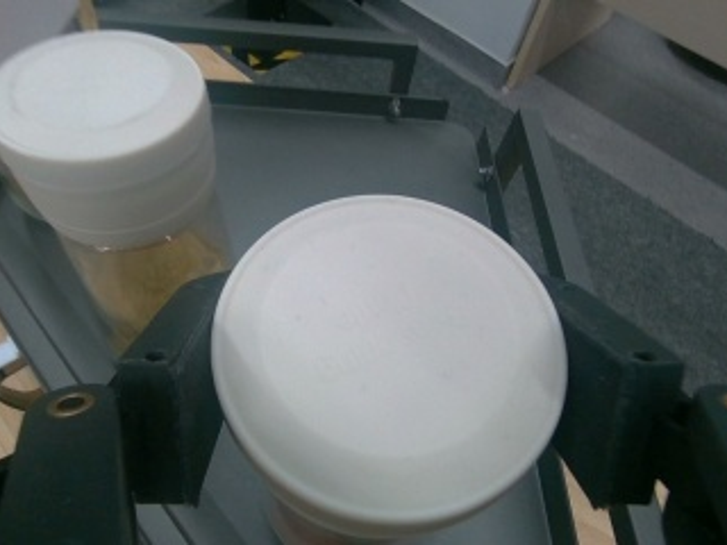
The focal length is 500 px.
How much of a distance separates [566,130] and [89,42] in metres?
1.627

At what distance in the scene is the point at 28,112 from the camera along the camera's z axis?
120mm

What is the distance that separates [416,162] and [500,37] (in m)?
1.447

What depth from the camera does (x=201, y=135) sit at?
0.432 feet

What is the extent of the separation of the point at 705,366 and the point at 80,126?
4.504 feet

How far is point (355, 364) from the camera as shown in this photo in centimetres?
7.9

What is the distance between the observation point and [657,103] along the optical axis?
1.678 m

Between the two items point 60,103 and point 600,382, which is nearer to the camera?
point 600,382

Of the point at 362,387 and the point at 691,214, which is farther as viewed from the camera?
the point at 691,214

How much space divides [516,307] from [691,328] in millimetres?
1369

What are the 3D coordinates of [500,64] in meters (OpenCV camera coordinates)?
(0.433, -0.659, 1.596)

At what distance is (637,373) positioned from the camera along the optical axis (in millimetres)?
72

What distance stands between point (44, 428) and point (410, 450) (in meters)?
0.049

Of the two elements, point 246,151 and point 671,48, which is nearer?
point 246,151

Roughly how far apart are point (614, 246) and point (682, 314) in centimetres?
22.7

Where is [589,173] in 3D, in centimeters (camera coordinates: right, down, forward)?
(65.1, -28.6, 147.1)

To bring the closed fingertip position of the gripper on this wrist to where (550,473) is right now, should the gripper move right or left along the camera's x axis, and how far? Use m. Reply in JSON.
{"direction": "right", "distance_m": 0.085}

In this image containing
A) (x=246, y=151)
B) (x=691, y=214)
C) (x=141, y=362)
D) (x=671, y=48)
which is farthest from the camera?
(x=671, y=48)

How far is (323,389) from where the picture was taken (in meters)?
0.077

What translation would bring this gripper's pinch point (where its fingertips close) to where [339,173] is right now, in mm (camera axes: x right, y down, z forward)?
(-17, -68, 195)

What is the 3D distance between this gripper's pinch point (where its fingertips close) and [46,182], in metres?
0.086

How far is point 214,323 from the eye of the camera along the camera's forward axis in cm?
8.4

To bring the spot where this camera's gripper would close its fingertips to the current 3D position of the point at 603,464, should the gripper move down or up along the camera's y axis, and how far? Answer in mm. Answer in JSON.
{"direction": "down", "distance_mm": 23}

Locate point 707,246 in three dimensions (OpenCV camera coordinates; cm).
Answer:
(91.3, -6.9, 136.8)

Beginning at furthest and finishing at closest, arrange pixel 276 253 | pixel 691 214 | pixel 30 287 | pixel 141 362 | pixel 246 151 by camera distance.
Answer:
pixel 691 214 → pixel 246 151 → pixel 30 287 → pixel 276 253 → pixel 141 362

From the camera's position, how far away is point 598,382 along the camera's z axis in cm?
7.8

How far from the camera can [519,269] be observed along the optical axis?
92 mm
